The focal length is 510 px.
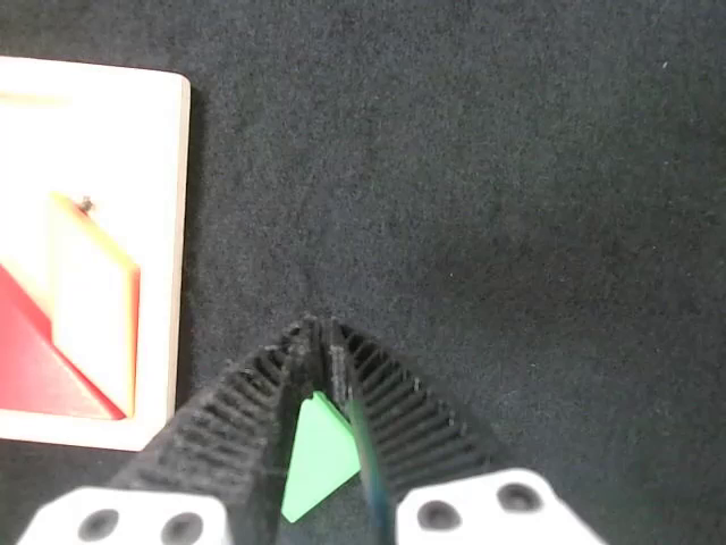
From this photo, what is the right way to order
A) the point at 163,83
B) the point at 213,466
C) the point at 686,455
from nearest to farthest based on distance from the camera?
the point at 213,466 → the point at 163,83 → the point at 686,455

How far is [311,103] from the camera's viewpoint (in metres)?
0.166

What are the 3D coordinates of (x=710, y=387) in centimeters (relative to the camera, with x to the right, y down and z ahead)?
(12.1, 4.2, 17.6)

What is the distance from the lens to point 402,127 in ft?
0.547

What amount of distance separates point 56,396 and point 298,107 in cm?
12.2

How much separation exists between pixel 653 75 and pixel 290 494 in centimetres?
18.0

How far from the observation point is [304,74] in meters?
0.165

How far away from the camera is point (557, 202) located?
17.0 cm

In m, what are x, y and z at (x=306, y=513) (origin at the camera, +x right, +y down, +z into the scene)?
(-0.017, 0.086, 0.179)

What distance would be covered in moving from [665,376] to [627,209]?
59mm

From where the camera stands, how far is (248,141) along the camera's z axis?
0.167 meters

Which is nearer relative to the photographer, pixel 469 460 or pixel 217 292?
pixel 469 460

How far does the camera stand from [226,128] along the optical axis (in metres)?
0.166

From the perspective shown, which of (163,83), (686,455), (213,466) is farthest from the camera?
(686,455)

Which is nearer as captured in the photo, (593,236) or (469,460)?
(469,460)

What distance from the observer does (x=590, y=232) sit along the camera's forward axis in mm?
171

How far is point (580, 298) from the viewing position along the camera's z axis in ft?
0.567

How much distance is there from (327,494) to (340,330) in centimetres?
7.3

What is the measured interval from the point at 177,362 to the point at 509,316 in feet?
0.369

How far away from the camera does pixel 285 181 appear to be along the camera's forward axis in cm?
16.8

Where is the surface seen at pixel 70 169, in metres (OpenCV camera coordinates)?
(-0.091, -0.030, 0.165)

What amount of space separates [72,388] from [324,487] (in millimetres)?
88
